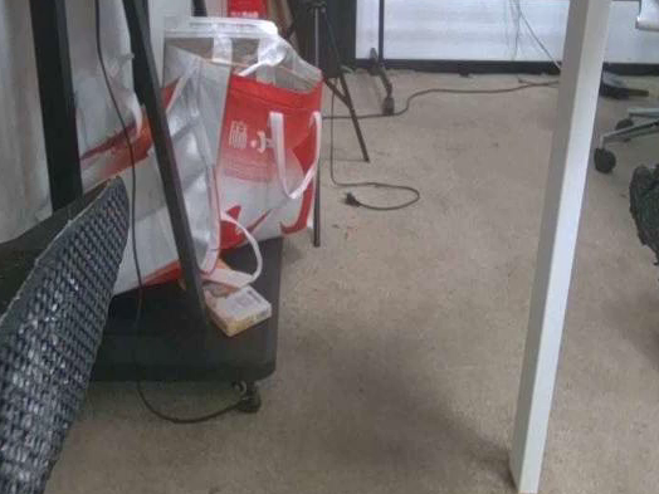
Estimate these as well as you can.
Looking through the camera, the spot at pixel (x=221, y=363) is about 103 cm away.
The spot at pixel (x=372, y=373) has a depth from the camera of 116 cm.
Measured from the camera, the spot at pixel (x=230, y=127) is 119 cm away.
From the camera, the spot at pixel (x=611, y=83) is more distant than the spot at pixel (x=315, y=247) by 122 cm.
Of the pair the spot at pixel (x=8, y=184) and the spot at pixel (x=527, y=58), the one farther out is the spot at pixel (x=527, y=58).
